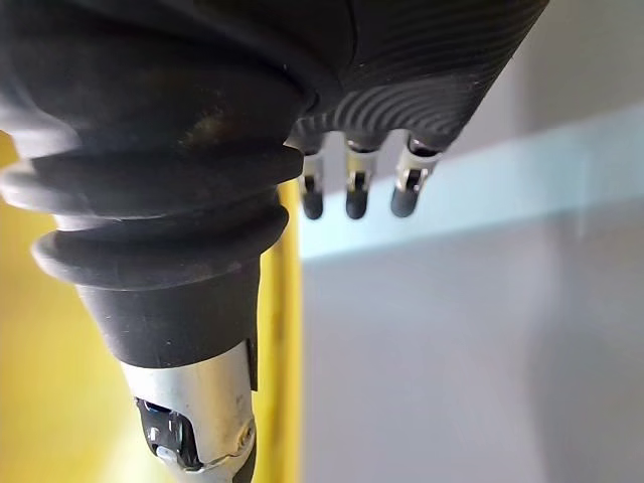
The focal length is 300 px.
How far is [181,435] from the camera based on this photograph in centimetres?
8.5

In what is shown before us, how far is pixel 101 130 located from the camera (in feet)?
0.162

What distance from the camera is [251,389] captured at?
96mm

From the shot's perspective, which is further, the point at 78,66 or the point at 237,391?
the point at 237,391

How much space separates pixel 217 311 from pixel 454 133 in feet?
0.350

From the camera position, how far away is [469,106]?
9.7 centimetres

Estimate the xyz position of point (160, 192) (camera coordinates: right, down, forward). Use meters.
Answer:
(-0.027, -0.011, 0.054)

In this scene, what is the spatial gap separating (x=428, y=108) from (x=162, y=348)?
105 mm

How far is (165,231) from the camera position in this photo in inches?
2.51

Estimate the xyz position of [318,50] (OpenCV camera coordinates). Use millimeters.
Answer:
(1, -41, 62)

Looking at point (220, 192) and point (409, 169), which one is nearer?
point (220, 192)

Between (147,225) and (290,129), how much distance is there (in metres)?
0.039

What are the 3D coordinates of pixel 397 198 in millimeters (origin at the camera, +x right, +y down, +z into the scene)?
(63, -42, 232)

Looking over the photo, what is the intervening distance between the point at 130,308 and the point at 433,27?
9.2cm

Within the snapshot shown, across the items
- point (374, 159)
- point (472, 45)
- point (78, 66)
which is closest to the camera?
point (78, 66)

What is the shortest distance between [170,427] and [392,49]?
4.39 inches

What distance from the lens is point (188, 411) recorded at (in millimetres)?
85

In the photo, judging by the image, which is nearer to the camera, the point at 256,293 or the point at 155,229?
the point at 155,229

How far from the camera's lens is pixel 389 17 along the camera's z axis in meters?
0.060

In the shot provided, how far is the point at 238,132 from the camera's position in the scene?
0.061 metres

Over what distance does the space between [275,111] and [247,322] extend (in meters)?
0.055

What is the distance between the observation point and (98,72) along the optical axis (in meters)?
0.045

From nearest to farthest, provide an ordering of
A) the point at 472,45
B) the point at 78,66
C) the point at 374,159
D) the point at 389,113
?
the point at 78,66 → the point at 472,45 → the point at 389,113 → the point at 374,159
